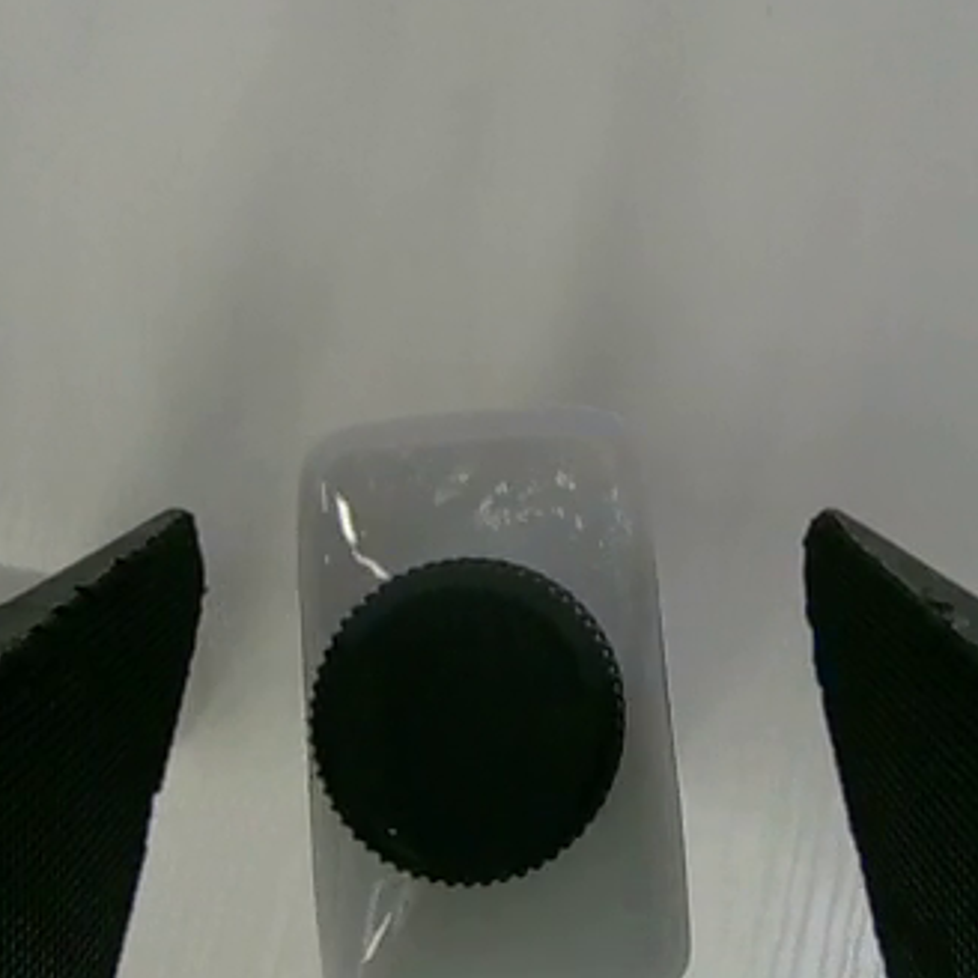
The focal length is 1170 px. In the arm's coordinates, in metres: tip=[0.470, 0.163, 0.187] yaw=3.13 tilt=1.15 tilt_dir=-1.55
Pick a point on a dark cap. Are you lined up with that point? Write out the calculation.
Dark cap: pixel (484, 726)
Spot straight below the gripper: (498, 532)
Offset right in the image: about 0.000 m
Offset up in the image: about -0.023 m
Image right, in the arm's axes = (cos(yaw), sin(yaw)) = (cos(3.13), sin(3.13)) = (-1.000, 0.012)
Image up, in the arm's axes = (-sin(yaw), cos(yaw)) = (-0.012, -1.000)
Move = offset right * image right + offset up * image up = 0.000 * (-1.000, 0.012) + (-0.023) * (-0.012, -1.000) = (0.000, 0.023) m
Target = tip + move = (0.470, 0.163) + (0.000, 0.023) = (0.470, 0.186) m
Length of the move = sqrt(0.000^2 + 0.023^2) = 0.023 m
Lined up (within 0.02 m)? 0.023 >= 0.02, so no
